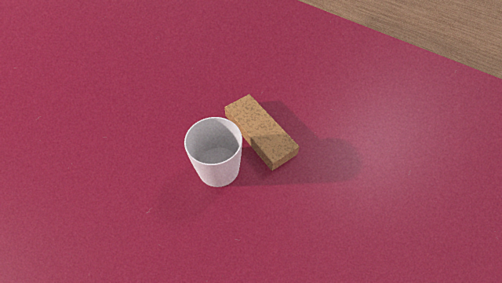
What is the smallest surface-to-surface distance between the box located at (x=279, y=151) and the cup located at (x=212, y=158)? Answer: ~0.8 inches
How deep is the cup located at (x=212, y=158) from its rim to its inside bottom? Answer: ~1.9 inches
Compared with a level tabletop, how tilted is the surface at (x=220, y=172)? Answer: ~86°
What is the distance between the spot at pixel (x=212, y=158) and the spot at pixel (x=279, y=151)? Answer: ~2.9 inches
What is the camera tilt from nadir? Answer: ~33°
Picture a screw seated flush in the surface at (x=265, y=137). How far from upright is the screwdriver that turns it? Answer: ~0°
